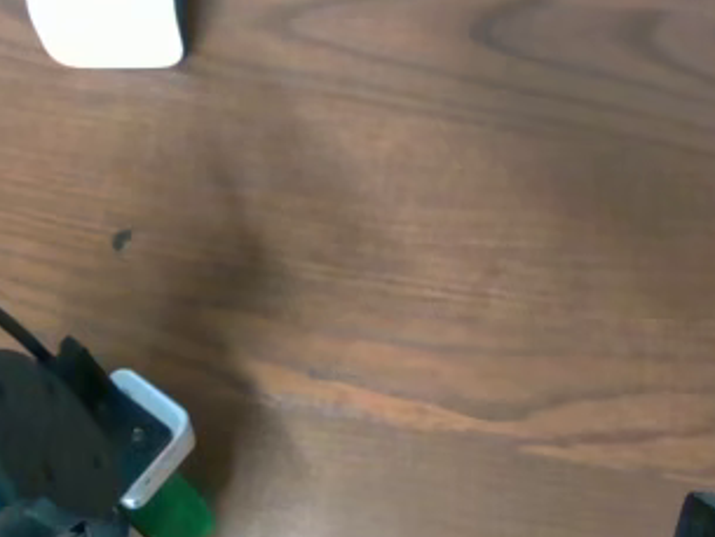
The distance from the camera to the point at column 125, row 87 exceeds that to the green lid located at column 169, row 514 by 0.121 meters.
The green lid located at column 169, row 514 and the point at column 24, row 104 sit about 0.287 meters from each other.
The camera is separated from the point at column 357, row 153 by 0.477 meters.
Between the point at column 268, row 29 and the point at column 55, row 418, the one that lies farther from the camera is the point at column 268, row 29.
